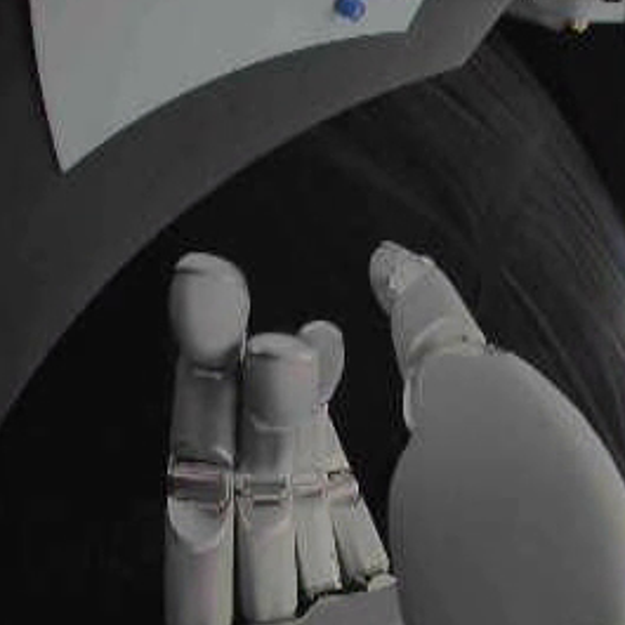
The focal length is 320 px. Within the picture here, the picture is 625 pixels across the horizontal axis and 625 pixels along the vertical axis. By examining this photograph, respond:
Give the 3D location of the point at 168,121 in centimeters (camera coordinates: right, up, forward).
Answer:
(-10.6, 11.1, 21.6)

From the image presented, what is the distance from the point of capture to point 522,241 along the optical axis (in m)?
1.113

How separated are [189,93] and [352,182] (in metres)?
0.715

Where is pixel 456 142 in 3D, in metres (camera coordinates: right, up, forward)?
(0.541, 0.579, 1.171)

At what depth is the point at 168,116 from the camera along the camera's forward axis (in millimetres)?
212

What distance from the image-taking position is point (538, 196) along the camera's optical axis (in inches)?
52.07

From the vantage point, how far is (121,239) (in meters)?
0.254

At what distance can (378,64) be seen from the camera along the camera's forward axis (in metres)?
0.402

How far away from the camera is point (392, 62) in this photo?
42.4 centimetres

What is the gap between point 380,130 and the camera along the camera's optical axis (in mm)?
1018

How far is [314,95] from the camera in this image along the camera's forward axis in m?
0.352

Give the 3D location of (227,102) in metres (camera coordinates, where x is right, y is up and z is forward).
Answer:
(-0.075, 0.139, 0.253)

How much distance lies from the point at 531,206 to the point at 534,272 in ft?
1.161

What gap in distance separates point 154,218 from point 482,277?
37.52 inches

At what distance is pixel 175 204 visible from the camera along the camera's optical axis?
29.1 centimetres
